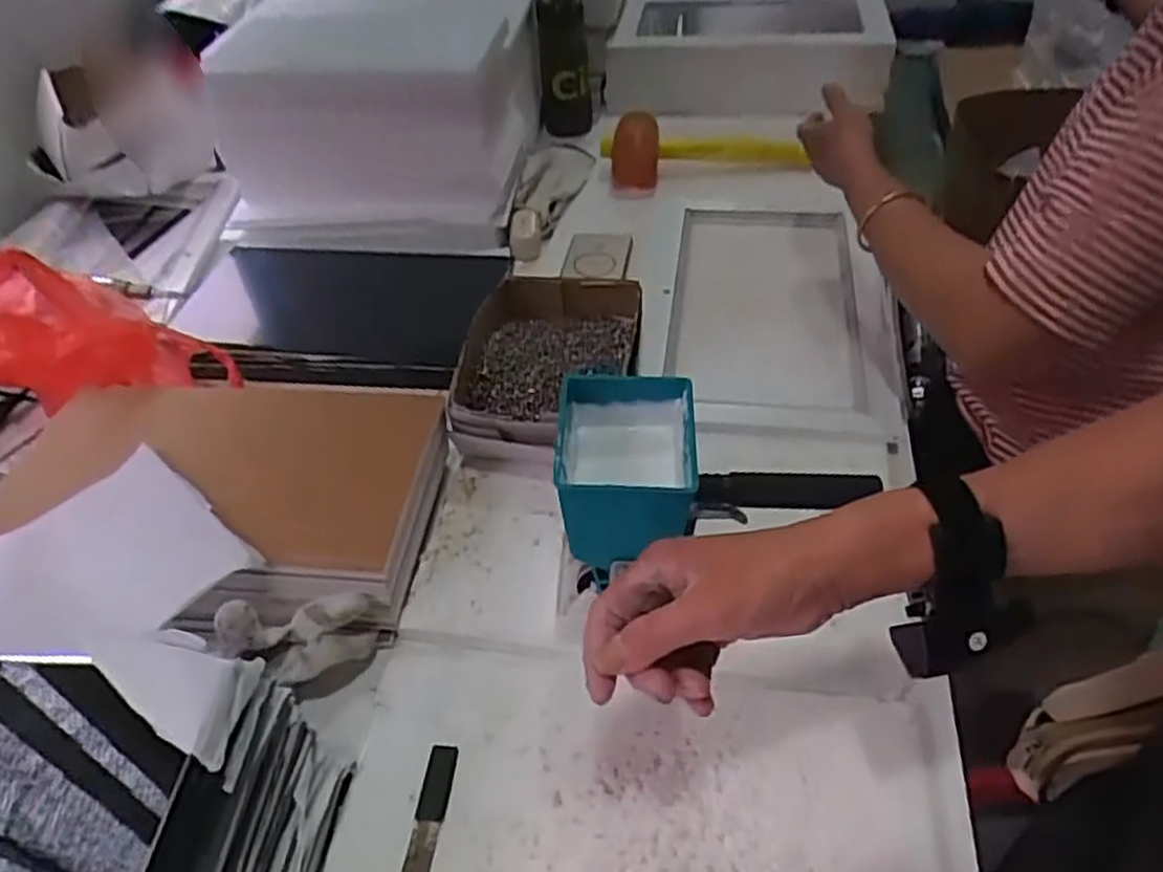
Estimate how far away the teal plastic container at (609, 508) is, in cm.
58.4
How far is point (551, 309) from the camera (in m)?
0.805
